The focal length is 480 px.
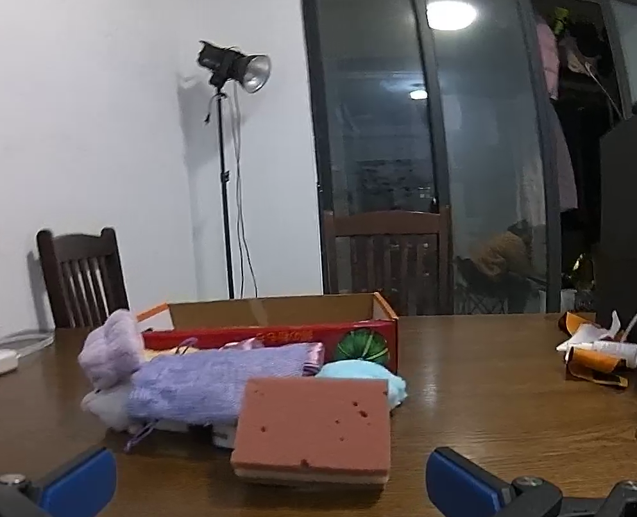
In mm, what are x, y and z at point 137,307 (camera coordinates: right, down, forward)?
(-636, 163, 1595)

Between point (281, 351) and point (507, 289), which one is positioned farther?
point (507, 289)

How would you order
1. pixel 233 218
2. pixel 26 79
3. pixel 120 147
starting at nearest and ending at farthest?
pixel 26 79, pixel 120 147, pixel 233 218

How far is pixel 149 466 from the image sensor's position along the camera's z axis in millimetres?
315

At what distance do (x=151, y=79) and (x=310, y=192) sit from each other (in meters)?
0.86

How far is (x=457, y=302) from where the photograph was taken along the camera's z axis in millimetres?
2300

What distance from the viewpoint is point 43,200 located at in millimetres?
1078

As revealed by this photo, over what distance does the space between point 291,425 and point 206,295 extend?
6.546 feet

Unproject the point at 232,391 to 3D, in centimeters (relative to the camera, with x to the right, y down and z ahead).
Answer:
(-6.4, 9.9, 34.1)

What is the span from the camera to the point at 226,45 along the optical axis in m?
2.15

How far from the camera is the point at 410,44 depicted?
2.21 meters

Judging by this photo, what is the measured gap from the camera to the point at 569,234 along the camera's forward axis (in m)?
2.50

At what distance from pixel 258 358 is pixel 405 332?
1.329 feet

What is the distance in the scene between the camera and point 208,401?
0.34m

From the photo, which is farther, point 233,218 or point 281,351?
point 233,218

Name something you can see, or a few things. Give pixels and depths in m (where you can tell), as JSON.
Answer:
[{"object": "red cardboard box", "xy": [272, 335]}, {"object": "lilac cloth pouch", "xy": [220, 383], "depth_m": 0.347}, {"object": "purple cap", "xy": [111, 370], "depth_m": 0.362}, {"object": "reddish-brown sponge", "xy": [314, 431], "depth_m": 0.284}]

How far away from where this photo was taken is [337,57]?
2.24 metres

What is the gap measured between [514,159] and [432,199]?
47.8 centimetres
